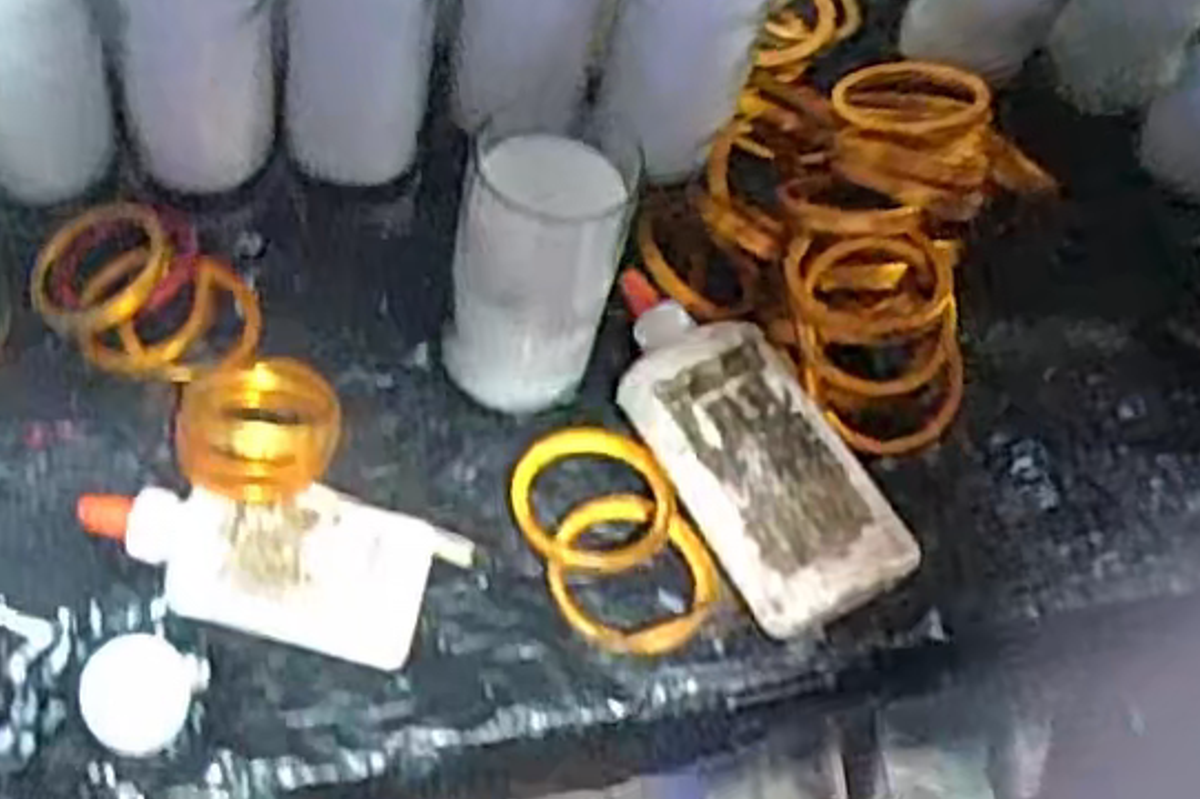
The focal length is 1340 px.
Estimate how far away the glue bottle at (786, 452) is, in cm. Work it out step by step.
Edge pixels: (649, 307), (852, 609)
Physical size ~ 15.9 cm
Size in pixels = sqrt((852 - 649)**2 + (609 - 307)**2) = 364 px
Distance from the camera = focal length * physical size / size in pixels = 1340 * 15.9 / 364 = 58.5 cm
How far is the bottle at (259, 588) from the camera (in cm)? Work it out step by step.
Edge pixels: (76, 504), (422, 599)
Physical size ~ 14.5 cm
Size in pixels = sqrt((422 - 76)**2 + (599 - 504)**2) = 359 px
Distance from the camera = focal length * physical size / size in pixels = 1340 * 14.5 / 359 = 54.1 cm
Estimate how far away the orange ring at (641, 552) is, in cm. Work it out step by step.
Edge pixels: (545, 578), (721, 578)
Physical size ~ 7.3 cm
Size in pixels = 721 - 545 = 176 px
Distance from the camera = focal length * physical size / size in pixels = 1340 * 7.3 / 176 = 55.6 cm
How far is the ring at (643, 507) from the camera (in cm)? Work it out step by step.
Edge pixels: (508, 499), (675, 500)
Physical size ~ 7.2 cm
Size in pixels = sqrt((675 - 508)**2 + (500 - 499)**2) = 167 px
Distance from the camera = focal length * physical size / size in pixels = 1340 * 7.2 / 167 = 57.8 cm
